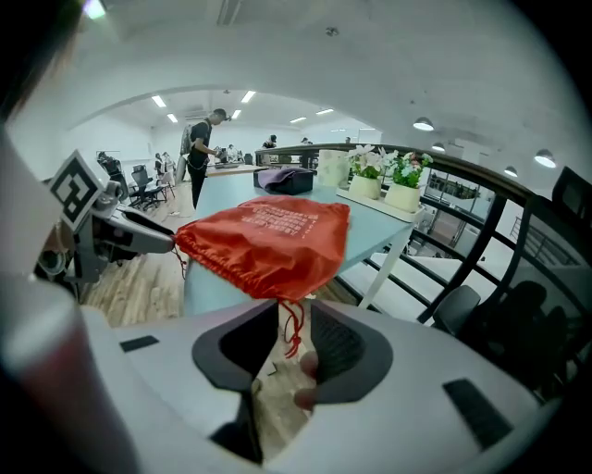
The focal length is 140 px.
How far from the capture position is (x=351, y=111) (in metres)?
2.759

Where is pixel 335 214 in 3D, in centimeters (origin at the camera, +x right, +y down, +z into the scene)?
(9.4, -4.1, 30.7)

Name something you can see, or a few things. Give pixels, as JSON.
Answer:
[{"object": "bag", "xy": [269, 244]}]

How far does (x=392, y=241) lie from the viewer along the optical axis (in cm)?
29.7

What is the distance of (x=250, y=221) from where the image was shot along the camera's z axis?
10.45 inches

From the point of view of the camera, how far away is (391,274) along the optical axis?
0.797 m

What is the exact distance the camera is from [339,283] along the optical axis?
107.3 cm

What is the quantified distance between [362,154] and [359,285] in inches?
36.52

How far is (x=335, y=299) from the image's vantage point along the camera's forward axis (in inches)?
37.34

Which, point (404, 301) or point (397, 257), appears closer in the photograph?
point (397, 257)

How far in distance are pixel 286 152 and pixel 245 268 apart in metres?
1.697

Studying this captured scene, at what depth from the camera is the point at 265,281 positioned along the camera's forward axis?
14.2 cm

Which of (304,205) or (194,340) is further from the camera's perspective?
(304,205)

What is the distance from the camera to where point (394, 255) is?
0.581m

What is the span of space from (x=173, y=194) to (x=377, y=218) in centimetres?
482.9

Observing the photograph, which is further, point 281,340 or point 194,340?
point 281,340

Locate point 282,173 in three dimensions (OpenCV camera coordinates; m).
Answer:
(-0.041, -0.214, 0.482)

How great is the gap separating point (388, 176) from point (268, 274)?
1.388 ft
